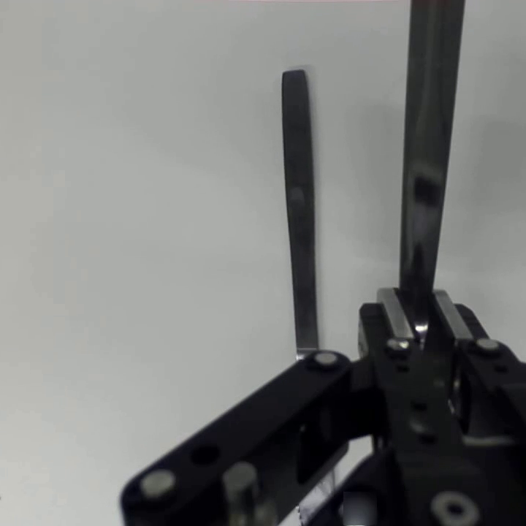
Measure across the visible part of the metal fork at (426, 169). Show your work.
Physical size: about 1.4 cm
Opposite edges: (403, 168), (447, 170)
Size in the image = sqrt((447 - 403)^2 + (170 - 168)^2) = 44 px
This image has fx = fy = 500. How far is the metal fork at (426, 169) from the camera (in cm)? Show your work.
Distance = focal length * physical size / size in the image = 500 * 1.4 / 44 = 15.9 cm
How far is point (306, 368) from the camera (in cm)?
11.8
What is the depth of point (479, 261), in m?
0.191
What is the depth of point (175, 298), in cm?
21.3
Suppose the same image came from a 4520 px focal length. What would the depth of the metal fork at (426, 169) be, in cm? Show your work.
Distance = focal length * physical size / size in the image = 4520 * 1.4 / 44 = 143.8 cm
